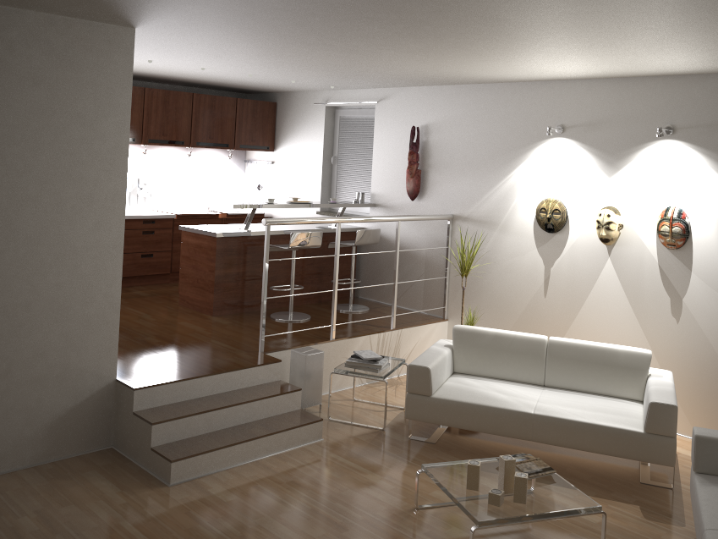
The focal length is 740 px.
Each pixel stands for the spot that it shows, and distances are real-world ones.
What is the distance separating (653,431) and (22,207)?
4148 millimetres

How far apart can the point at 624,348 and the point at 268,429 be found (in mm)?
2608

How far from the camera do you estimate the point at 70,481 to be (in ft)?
15.3

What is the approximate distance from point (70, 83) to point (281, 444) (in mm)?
2751

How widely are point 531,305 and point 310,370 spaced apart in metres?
2.19

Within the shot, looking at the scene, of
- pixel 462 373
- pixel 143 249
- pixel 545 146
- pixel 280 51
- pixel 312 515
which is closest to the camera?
pixel 312 515

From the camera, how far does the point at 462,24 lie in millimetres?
4032

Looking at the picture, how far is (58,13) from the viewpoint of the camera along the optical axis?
14.4 ft

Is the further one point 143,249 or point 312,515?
point 143,249

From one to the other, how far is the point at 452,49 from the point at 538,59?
72 cm

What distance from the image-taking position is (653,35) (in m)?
4.06

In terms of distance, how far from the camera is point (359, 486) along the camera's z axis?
4797 mm

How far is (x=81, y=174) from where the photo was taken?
4718 millimetres

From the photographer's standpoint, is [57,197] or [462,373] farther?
[462,373]

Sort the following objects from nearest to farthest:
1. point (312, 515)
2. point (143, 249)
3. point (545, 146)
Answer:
point (312, 515) → point (545, 146) → point (143, 249)

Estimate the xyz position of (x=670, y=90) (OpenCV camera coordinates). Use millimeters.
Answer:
(2478, -1410, 5732)

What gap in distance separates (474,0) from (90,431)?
367cm

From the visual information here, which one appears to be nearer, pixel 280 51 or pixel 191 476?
pixel 191 476

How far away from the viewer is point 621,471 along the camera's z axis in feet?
17.2

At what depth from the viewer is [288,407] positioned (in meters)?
5.58

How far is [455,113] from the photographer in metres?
7.29

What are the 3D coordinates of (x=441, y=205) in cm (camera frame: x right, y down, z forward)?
(83, -65, 751)

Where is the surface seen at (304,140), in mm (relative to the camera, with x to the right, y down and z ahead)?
(-666, -1584, 8978)
